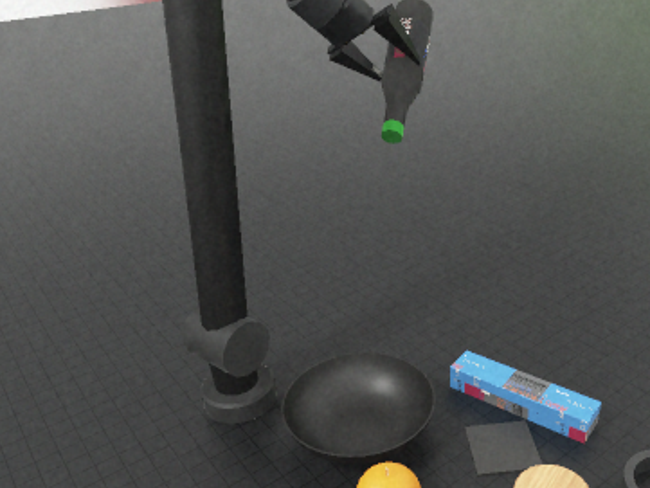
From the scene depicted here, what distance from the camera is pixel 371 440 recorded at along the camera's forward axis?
2.506ft

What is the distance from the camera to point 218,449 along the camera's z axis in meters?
0.789

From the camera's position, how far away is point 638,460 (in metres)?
0.656

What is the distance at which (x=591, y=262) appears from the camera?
109.7 centimetres

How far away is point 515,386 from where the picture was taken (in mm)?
773

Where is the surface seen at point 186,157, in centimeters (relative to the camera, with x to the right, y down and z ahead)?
(-14.6, -9.0, 71.1)

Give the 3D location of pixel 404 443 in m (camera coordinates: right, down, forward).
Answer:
(0.091, 0.229, 0.688)

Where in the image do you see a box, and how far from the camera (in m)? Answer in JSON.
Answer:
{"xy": [526, 395], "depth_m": 0.756}

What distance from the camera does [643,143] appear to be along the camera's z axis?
5.252 feet

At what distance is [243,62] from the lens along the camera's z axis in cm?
280.9

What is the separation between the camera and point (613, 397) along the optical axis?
78.3 centimetres
